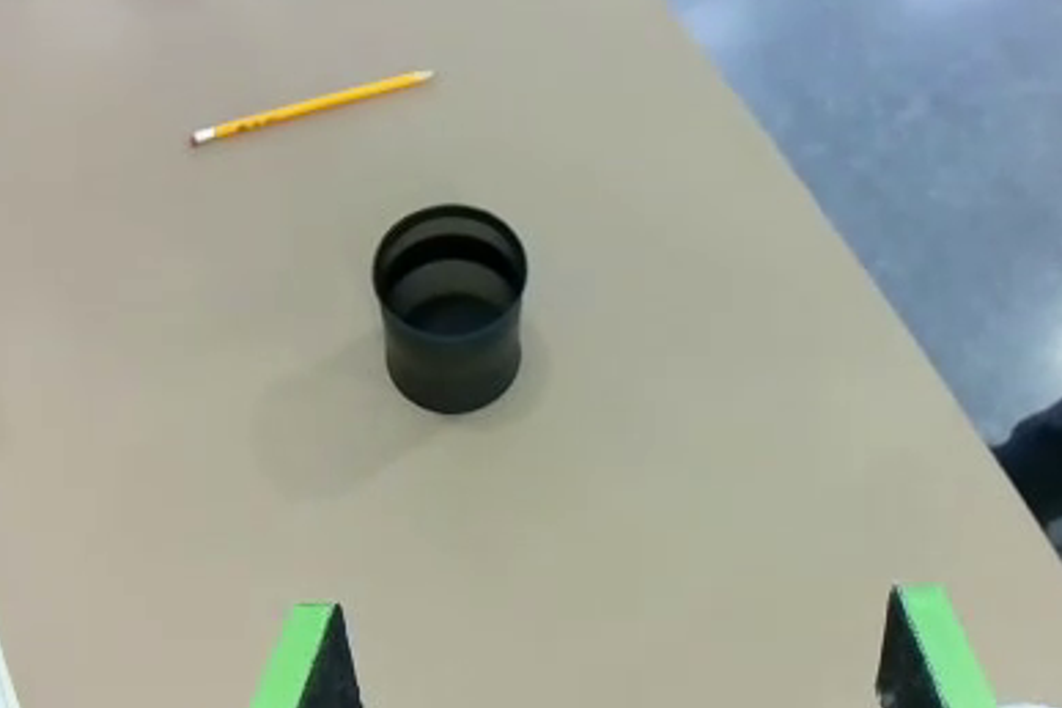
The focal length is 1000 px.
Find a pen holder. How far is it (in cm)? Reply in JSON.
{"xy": [451, 270], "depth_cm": 57.5}
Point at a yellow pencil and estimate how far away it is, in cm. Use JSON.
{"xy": [415, 78], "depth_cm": 70.1}
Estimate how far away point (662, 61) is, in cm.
73.3
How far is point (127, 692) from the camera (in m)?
0.49
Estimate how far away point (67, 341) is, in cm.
57.9
